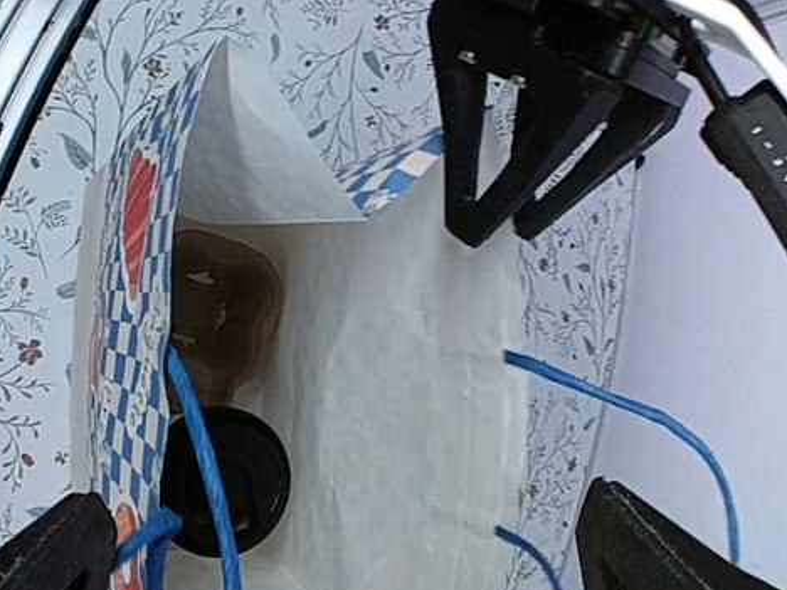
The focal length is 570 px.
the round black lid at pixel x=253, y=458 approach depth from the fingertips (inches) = 6.0
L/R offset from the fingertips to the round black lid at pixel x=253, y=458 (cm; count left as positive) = 4.5
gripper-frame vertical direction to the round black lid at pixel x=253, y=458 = down
